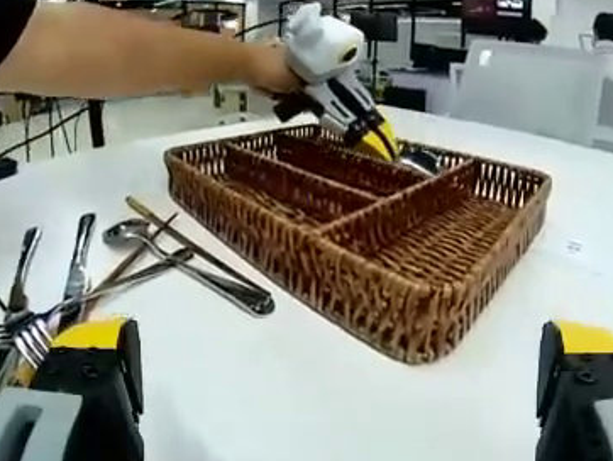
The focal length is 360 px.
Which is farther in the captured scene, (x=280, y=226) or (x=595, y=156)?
(x=595, y=156)

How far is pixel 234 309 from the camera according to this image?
231mm

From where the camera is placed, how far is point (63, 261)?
261mm

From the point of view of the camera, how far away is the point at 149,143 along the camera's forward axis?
0.641 metres

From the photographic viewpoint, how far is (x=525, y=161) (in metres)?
0.547

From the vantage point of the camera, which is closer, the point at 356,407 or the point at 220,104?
the point at 356,407

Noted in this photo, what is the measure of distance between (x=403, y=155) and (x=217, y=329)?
0.292 meters

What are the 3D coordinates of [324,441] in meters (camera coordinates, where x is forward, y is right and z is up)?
(0.145, 0.006, -0.098)

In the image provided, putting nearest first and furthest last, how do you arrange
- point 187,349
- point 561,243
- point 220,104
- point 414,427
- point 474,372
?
point 414,427 → point 474,372 → point 187,349 → point 561,243 → point 220,104

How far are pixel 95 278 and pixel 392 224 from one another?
9.50 inches

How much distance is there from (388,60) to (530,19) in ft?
10.519

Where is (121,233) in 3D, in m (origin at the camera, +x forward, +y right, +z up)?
(0.296, -0.169, -0.009)

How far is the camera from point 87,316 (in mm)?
207

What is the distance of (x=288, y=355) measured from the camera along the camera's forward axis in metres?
0.196

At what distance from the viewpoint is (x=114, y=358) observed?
8.7 centimetres

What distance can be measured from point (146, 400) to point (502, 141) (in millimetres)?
802

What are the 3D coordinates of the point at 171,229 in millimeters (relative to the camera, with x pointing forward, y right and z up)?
(318, -125, -3)

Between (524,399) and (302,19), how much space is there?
37.2 centimetres

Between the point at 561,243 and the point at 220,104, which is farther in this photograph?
the point at 220,104

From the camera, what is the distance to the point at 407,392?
168 millimetres

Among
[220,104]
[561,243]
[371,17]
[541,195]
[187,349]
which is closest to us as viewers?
[187,349]

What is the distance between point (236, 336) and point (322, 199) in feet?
0.504

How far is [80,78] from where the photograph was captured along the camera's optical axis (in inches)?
10.56
